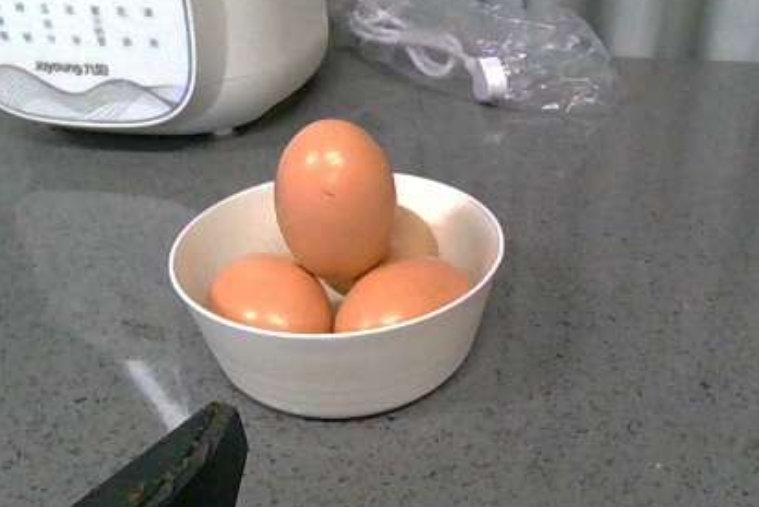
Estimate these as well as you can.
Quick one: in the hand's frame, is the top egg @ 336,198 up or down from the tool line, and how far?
Go 3.4 cm down.
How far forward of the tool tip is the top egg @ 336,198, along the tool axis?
Around 14.5 cm to go.
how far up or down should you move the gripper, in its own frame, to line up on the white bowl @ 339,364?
It's 7.1 cm down in the gripper's frame.
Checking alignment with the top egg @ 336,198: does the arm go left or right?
Confirmed: left.
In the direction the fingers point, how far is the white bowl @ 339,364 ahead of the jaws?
I'd say 10.4 cm.
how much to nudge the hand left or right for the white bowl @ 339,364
That's 4.8 cm to the left.
